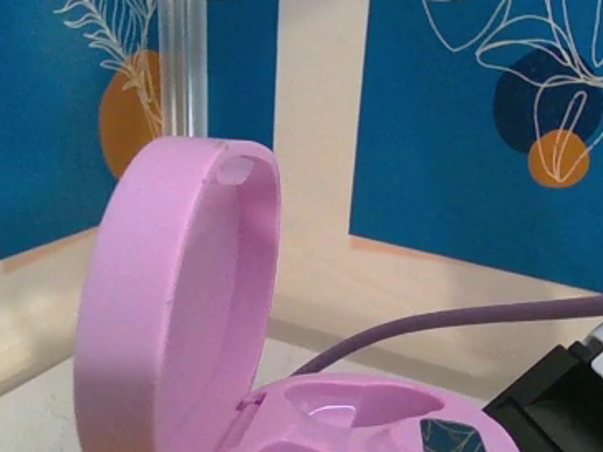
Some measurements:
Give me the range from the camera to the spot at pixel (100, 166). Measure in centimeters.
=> 77.3 centimeters
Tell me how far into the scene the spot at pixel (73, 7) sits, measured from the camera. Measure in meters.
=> 0.701 meters
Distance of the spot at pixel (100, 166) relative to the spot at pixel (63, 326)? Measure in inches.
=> 7.4 inches
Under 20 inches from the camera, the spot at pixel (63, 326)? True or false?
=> false
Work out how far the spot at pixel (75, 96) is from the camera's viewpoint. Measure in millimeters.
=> 725 millimeters
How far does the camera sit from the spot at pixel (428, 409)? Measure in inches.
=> 3.7 inches
